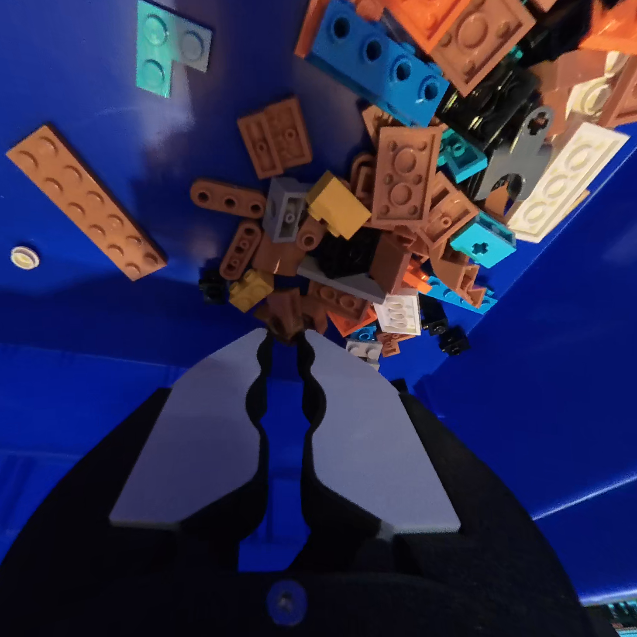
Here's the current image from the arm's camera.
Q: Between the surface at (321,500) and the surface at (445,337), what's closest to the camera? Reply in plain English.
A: It's the surface at (321,500).
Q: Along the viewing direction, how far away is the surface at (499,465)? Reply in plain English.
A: Roughly 14.2 cm.
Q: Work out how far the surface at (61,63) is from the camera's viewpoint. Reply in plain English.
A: I'd estimate 8.7 cm.
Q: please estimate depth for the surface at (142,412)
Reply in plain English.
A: Its depth is about 8.1 cm.
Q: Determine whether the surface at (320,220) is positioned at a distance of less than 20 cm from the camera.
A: Yes.
